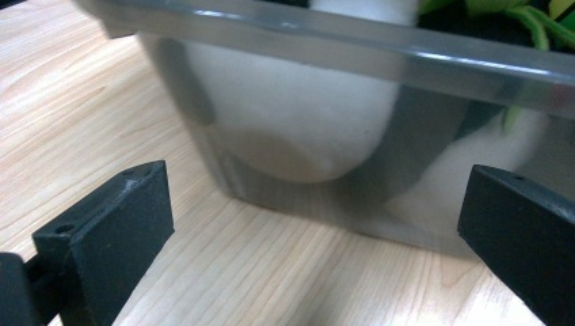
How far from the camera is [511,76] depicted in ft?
0.21

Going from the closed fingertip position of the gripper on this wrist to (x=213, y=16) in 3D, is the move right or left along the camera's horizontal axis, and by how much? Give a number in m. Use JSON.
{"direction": "left", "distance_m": 0.029}

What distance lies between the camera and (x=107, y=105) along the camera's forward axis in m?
0.23

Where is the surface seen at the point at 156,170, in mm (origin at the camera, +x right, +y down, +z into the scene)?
(-36, 2, 81)

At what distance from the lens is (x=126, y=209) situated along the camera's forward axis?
0.07 meters

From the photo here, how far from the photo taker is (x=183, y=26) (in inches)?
3.06

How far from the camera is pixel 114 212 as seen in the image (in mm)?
63

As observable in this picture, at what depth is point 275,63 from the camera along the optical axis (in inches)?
3.29

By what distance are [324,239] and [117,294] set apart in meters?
0.12

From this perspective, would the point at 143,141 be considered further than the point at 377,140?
Yes

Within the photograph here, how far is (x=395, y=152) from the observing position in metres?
0.12

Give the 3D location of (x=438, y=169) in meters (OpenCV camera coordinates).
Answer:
(0.051, 0.002, 0.099)

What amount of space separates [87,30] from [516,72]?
35.7 centimetres

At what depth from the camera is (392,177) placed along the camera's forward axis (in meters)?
0.13

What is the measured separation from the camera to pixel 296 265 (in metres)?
0.16

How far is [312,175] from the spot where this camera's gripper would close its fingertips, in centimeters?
3.1

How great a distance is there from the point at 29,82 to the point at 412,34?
1.000ft

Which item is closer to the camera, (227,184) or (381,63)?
(381,63)

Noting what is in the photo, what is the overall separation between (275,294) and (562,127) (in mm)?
135

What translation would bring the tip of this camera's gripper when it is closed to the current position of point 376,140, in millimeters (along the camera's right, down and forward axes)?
(24, -11, 1)

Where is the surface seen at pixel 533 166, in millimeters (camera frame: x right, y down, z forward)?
(74, 1, 88)

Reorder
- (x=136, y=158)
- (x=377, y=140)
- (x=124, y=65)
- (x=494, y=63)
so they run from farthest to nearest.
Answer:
(x=124, y=65) → (x=136, y=158) → (x=377, y=140) → (x=494, y=63)

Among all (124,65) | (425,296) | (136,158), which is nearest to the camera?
(425,296)

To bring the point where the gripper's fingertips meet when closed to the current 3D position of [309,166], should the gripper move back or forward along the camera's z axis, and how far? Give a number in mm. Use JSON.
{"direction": "forward", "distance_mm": 25}

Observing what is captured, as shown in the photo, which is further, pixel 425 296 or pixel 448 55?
pixel 425 296

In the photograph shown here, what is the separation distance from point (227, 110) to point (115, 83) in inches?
7.02

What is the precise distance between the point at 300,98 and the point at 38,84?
0.26m
